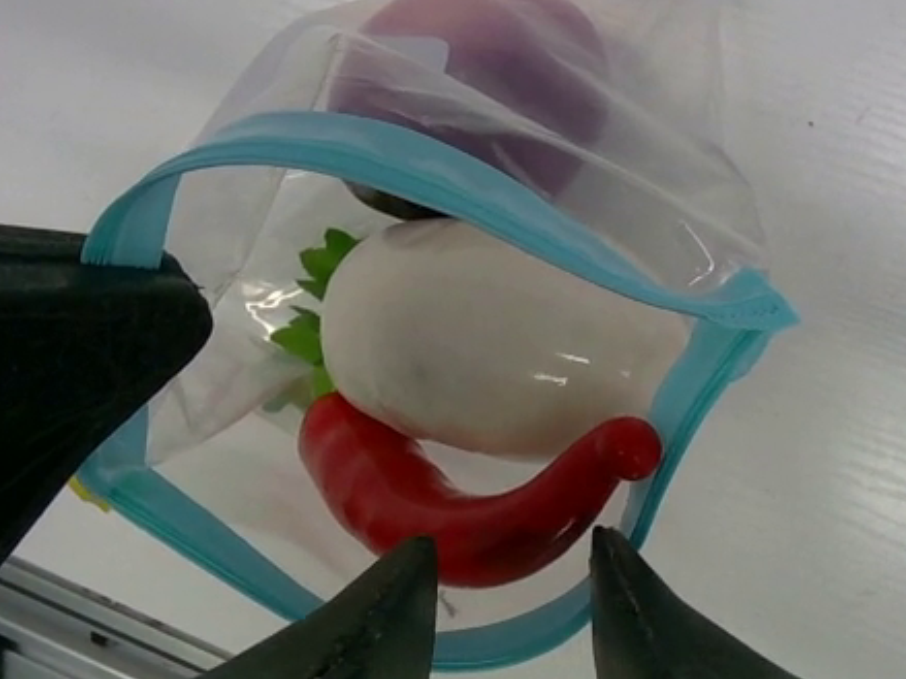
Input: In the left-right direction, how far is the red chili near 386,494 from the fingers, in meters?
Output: 0.028 meters left.
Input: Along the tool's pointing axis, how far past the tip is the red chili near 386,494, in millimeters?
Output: Approx. 24 millimeters.
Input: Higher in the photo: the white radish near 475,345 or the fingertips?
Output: The white radish near 475,345.
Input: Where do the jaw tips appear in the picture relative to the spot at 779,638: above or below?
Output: Above.
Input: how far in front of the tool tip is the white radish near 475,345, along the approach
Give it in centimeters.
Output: Approx. 4.6 centimeters.
